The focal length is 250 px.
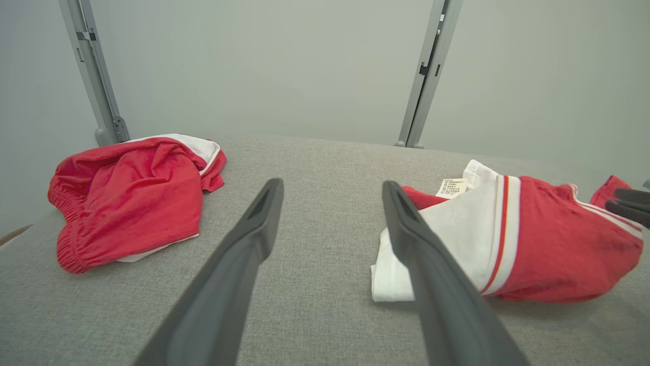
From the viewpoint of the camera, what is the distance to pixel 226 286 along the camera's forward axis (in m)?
0.064

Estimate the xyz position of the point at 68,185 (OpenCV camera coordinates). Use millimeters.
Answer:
(-305, 11, 283)

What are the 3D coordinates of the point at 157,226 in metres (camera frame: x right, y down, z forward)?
(-0.158, 0.048, 0.233)

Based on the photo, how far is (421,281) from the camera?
68mm

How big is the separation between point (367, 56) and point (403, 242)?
30.00 inches

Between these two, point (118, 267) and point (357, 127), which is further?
point (357, 127)

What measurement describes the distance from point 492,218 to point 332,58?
0.674 metres

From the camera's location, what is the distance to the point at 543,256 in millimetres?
185

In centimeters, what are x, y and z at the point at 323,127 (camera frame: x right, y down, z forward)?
(0.1, -16.6, 85.0)

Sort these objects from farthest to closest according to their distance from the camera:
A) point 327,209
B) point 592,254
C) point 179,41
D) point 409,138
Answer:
point 409,138 > point 179,41 > point 327,209 > point 592,254

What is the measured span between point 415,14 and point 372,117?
0.310 metres

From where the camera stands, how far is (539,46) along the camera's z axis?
2.306ft

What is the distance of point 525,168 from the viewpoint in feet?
1.566

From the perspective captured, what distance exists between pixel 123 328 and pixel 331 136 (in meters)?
0.751

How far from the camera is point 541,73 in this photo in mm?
743

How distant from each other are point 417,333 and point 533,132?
969 mm

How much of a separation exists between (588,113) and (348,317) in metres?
1.124

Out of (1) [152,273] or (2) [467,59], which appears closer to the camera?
(1) [152,273]

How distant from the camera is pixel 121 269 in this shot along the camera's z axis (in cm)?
21.4

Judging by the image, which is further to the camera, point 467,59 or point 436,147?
point 436,147

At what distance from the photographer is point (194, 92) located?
78.6cm

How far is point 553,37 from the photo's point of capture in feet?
2.260

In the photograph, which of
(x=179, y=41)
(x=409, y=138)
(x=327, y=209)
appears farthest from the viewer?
(x=409, y=138)
